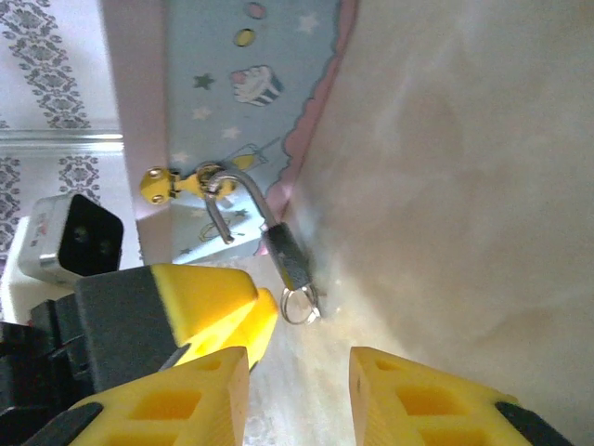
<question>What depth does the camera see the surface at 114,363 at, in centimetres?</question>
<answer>12.4 cm</answer>
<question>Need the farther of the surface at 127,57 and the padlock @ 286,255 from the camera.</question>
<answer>the padlock @ 286,255</answer>
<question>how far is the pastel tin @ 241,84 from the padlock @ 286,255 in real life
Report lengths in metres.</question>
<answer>0.073 m</answer>
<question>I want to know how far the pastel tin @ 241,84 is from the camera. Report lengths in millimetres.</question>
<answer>127 mm</answer>
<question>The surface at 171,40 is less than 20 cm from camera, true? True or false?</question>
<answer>true</answer>
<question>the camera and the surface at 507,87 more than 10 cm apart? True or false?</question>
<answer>false</answer>
